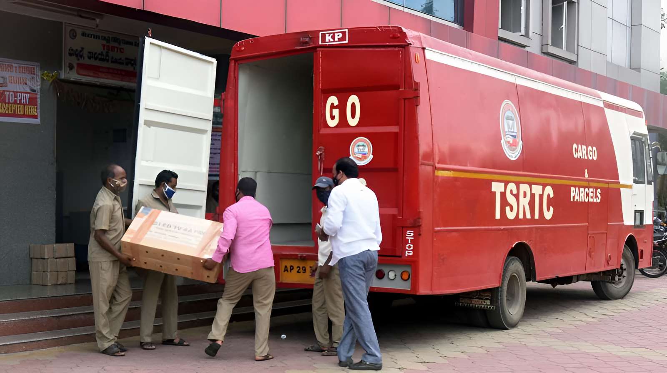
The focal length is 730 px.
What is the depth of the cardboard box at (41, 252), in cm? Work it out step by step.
Opposite edges: (29, 251), (53, 251)
Physical size: about 30.2 cm
Size in the image = 53 - 29 = 24 px
Distance = focal length * physical size / size in the image = 730 * 30.2 / 24 = 918.6 cm
